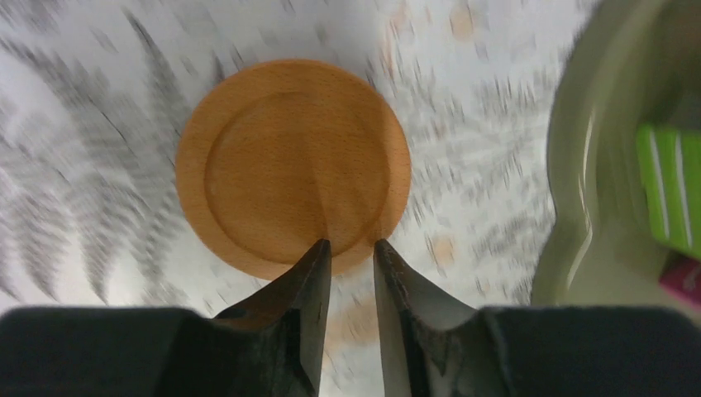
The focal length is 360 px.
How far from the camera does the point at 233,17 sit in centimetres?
11.9

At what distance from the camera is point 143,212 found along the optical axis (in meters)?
0.137

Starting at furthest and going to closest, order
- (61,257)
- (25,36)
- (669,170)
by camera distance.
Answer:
(669,170), (61,257), (25,36)

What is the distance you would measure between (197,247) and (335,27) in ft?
0.332

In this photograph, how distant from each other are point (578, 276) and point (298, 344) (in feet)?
0.531

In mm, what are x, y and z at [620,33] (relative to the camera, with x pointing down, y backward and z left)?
(-64, -134, -101)

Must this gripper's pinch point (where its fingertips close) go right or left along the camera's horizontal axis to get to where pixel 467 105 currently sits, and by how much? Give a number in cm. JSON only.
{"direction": "right", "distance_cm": 4.8}

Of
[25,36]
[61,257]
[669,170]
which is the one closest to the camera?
[25,36]

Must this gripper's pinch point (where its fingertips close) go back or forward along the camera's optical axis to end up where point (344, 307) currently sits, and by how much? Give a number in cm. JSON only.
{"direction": "forward", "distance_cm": 2.4}

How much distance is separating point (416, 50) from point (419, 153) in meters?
0.040

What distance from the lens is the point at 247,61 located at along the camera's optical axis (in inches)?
4.91

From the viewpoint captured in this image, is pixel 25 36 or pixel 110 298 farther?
pixel 110 298

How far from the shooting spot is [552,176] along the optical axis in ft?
0.544

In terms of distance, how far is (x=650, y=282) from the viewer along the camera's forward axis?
0.206 m

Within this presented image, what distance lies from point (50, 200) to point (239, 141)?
0.072 metres

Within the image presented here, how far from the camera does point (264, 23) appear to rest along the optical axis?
0.397ft

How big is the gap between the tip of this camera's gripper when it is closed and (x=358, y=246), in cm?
0.6

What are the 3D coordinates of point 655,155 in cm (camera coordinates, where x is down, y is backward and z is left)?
(-2.1, -16.0, -13.7)

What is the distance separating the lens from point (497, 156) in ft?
0.520

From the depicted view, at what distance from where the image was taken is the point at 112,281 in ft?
0.475

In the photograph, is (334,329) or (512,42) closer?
(512,42)

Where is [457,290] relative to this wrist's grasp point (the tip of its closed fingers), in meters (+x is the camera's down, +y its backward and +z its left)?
(0.027, -0.034, -0.054)

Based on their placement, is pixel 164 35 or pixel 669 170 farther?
pixel 669 170

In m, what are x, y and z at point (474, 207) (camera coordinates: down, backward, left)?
(0.002, -0.166, -0.056)

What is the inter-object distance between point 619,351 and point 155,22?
0.462 feet

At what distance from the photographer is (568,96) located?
149 mm
